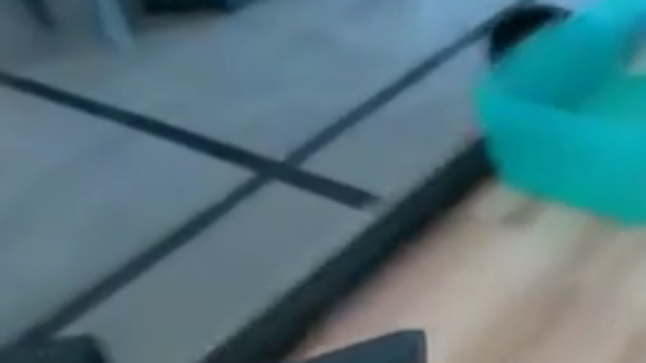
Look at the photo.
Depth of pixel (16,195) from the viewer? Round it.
2.60 meters from the camera.
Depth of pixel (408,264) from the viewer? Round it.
0.44 meters from the camera.
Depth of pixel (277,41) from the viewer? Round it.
3.28 meters from the camera.
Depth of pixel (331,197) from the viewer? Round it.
2.18 meters from the camera.
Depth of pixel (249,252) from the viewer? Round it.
2.05 meters from the camera.
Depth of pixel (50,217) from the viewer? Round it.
2.43 meters from the camera.
